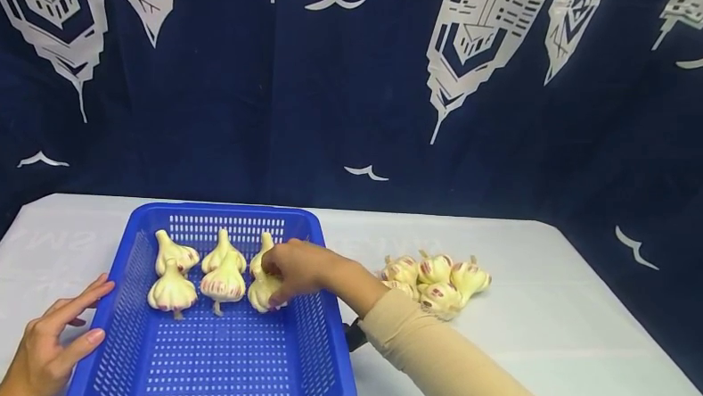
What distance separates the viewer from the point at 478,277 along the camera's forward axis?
2.220 ft

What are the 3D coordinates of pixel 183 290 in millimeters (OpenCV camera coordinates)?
(-218, 134, 525)

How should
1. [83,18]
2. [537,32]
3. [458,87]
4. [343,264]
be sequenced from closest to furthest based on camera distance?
[343,264], [83,18], [537,32], [458,87]

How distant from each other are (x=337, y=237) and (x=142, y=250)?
0.340 meters

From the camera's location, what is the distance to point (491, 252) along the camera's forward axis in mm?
812

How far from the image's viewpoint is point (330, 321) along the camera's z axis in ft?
1.542

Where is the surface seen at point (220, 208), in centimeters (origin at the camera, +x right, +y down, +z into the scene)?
(-19.1, 1.7, 60.3)

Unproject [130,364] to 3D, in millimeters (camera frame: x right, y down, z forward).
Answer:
(-251, 210, 443)

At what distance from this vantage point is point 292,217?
61.9 cm

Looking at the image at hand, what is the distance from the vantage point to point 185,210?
0.594m

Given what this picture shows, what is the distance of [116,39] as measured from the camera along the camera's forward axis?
1.777 feet

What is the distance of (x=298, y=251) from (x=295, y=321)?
13.8cm

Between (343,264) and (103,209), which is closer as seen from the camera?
(343,264)

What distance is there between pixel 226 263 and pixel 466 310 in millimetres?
373

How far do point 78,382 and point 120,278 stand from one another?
0.484 ft

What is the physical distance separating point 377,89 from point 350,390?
0.490m

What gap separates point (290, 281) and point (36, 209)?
513mm

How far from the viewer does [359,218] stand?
2.700 ft

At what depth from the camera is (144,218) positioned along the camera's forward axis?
55.3cm

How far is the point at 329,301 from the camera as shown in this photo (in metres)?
0.498

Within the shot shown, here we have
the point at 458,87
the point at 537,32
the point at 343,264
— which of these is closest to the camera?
the point at 343,264

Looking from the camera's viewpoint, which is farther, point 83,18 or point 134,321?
point 83,18

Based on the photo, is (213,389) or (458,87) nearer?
(213,389)
